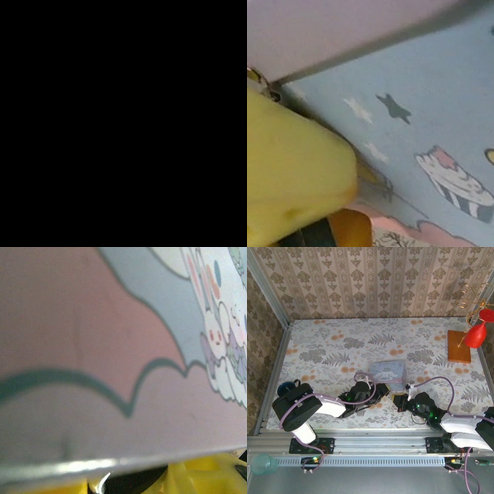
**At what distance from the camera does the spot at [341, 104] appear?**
3.5 in.

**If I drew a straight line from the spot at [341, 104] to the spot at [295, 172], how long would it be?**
0.7 in.

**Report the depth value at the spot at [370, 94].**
3.1 in.

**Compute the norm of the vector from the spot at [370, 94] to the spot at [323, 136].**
1.0 in.

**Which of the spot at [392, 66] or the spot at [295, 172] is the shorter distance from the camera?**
The spot at [392, 66].

